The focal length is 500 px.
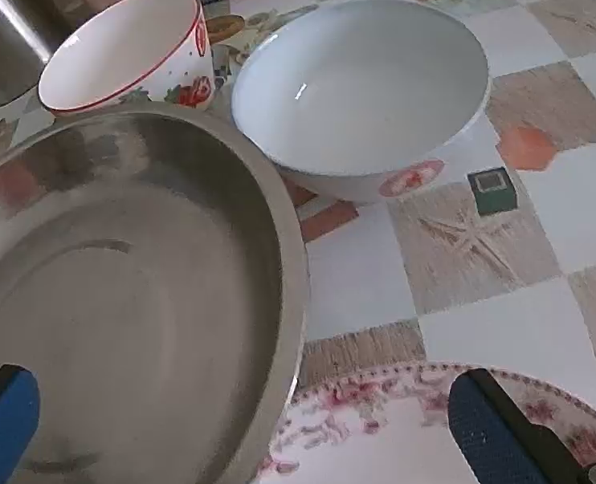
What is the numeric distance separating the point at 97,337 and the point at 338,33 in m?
0.187

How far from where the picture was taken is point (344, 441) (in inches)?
6.57

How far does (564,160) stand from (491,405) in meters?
0.169

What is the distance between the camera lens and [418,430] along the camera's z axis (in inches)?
6.41

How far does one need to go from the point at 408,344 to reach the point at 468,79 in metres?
0.114

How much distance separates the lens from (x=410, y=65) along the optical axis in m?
0.227

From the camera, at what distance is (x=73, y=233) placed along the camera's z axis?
0.759ft

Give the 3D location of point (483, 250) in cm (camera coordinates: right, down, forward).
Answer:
(8.1, 0.4, 20.4)

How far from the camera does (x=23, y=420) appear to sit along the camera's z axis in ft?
0.294

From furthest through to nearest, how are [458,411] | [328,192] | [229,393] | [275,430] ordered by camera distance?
1. [328,192]
2. [229,393]
3. [275,430]
4. [458,411]

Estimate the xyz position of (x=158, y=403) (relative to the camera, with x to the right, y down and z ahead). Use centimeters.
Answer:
(-5.1, 6.1, 17.2)

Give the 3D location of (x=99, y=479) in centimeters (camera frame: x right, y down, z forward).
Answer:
(-7.3, 9.2, 16.2)

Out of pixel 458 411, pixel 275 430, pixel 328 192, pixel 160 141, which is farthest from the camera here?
pixel 160 141

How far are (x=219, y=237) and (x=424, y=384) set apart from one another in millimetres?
98

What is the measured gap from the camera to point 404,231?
0.723ft

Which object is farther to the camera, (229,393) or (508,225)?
(508,225)

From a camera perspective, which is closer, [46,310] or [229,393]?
[229,393]

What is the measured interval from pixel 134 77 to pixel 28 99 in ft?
0.504

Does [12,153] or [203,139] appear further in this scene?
[12,153]

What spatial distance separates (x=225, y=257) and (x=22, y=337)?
0.112 meters

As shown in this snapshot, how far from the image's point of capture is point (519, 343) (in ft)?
0.586

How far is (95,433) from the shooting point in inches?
6.81

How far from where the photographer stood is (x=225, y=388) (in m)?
0.171
